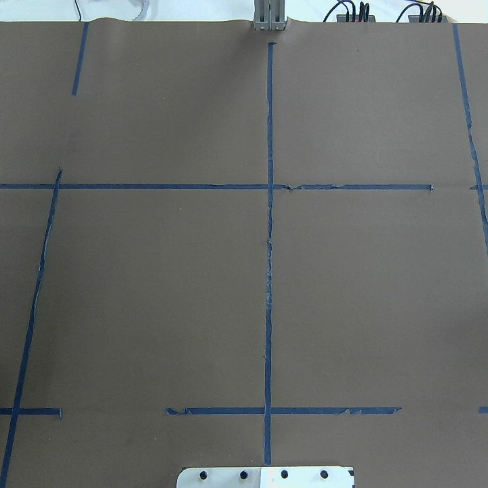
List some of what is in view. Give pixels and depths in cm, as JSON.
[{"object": "white pedestal column with base", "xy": [230, 476], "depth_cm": 71.0}, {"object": "aluminium frame post", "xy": [268, 15], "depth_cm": 98.9}]
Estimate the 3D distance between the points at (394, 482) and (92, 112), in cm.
86.5
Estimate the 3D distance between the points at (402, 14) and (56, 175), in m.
0.873
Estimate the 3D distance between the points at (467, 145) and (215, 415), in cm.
68.8
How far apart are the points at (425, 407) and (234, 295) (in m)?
0.364
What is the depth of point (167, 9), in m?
1.200
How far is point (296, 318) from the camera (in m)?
0.816
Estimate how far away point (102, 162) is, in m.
0.912
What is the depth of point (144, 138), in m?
0.934
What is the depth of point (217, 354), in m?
0.788
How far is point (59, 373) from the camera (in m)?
0.774
